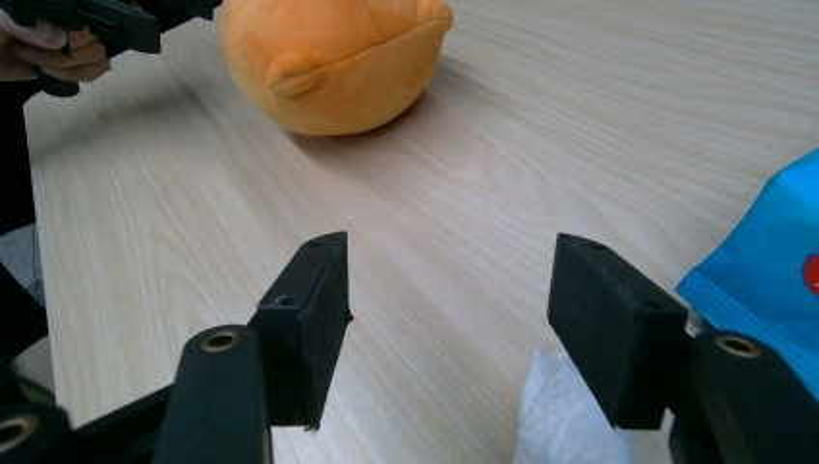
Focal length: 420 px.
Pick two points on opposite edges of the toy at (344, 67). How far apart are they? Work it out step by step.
Actual span: about 12.0 cm
Edges: (226, 67), (433, 67)
Span in the image = 433 - 226 = 207 px
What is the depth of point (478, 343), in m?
0.172
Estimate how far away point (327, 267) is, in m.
0.085
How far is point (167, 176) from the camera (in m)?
0.303
